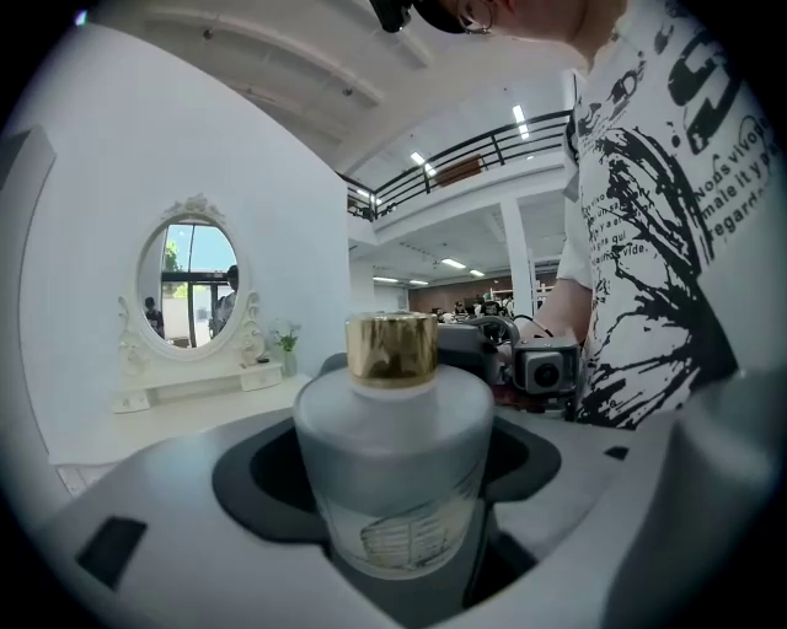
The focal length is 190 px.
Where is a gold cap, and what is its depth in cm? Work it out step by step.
Location: (391, 348)
Edge pixels: (391, 313), (391, 387)
Size in the image = 387 - 313 = 74 px
Physical size ≈ 3.2 cm
Depth = focal length × physical size / size in the image = 190 × 3.2 / 74 = 8.2 cm
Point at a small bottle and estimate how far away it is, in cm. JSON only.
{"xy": [395, 431], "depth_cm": 6.7}
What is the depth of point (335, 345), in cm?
112.6
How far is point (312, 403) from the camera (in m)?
0.082
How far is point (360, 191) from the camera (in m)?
3.524
